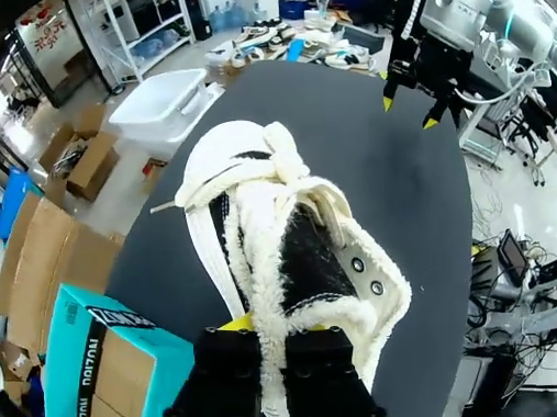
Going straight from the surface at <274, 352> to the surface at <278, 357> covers 0.3cm.
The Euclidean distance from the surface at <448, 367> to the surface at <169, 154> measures 110.8cm.
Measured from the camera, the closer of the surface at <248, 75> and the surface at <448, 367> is the surface at <448, 367>.
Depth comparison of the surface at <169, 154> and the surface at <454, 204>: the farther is the surface at <169, 154>.
